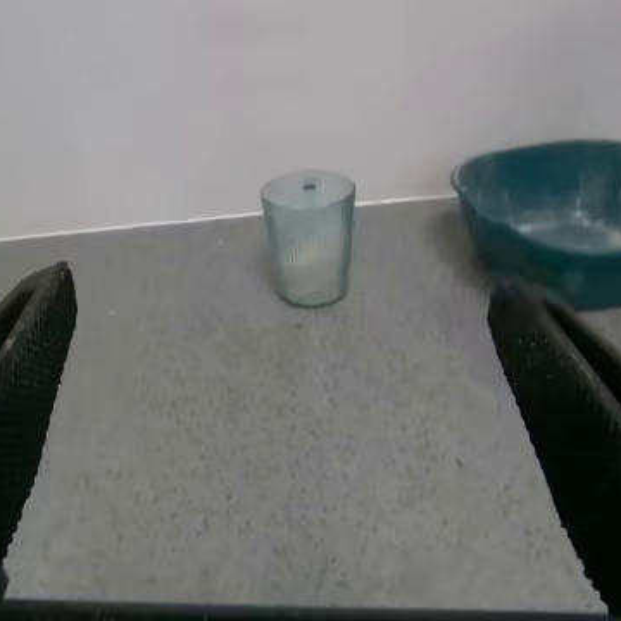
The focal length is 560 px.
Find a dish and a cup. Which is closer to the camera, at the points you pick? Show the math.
Dish: at (606, 216), depth ~ 56.7 cm
Cup: at (307, 238), depth ~ 48.6 cm
Depths: 48.6 < 56.7
Closer to the camera: cup
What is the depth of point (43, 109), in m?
0.649
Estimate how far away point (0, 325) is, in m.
0.097
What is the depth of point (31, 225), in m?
0.731
